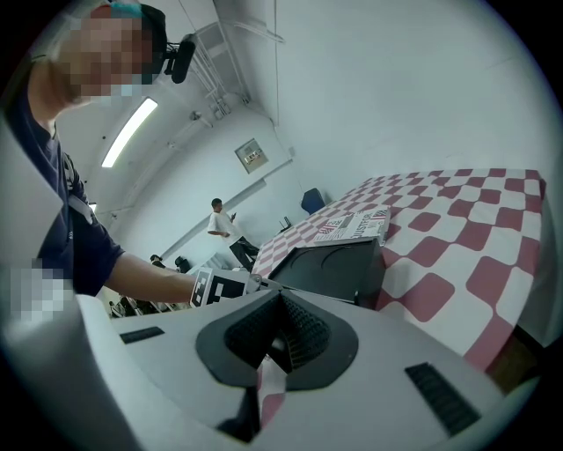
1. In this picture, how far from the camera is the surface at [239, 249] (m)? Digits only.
2.17
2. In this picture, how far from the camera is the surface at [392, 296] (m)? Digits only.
0.18
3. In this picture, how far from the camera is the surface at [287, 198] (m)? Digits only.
2.63
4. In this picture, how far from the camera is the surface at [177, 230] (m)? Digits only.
2.64
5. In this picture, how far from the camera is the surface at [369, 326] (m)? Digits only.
0.05
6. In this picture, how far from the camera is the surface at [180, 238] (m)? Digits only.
2.68
